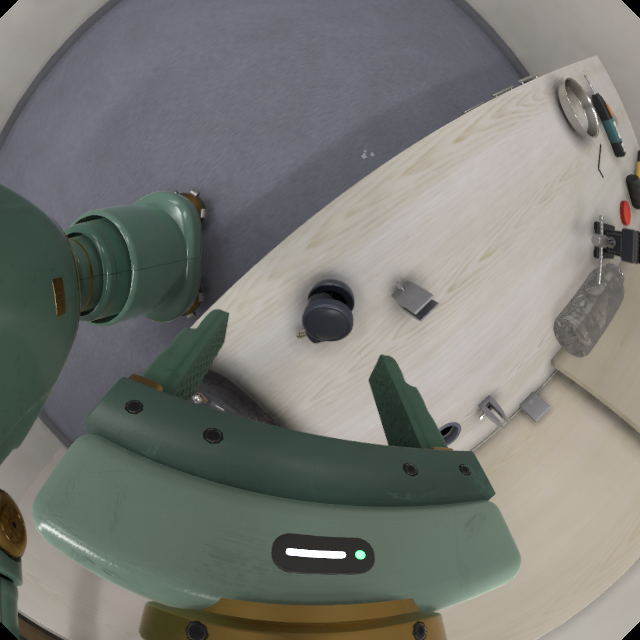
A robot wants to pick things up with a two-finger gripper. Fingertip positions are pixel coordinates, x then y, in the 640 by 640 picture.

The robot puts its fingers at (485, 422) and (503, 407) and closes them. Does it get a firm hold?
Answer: Yes

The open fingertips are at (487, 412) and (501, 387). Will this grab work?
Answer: No

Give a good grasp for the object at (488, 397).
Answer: [[488, 424], [501, 401]]

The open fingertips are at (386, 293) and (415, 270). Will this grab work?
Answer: No

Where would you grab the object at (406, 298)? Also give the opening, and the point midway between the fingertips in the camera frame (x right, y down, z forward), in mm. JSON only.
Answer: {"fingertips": [[397, 308], [424, 283]], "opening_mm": 48, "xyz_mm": [117, -31, 325]}

